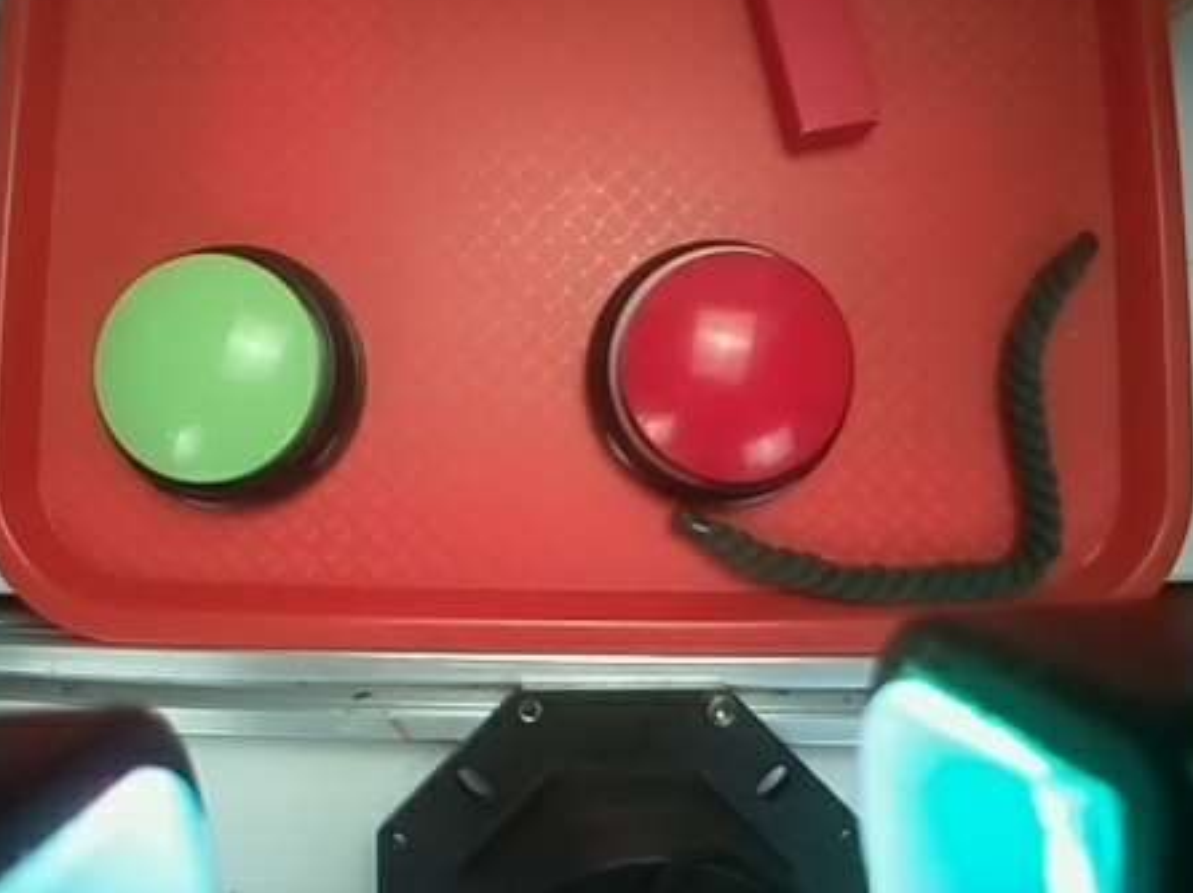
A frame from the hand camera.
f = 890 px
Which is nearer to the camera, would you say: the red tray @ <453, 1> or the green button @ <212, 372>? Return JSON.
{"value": "green button"}

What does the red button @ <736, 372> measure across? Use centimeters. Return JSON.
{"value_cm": 7.5}

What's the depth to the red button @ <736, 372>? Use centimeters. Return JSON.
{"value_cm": 25.2}

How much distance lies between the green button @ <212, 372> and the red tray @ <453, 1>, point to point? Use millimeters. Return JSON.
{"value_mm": 151}

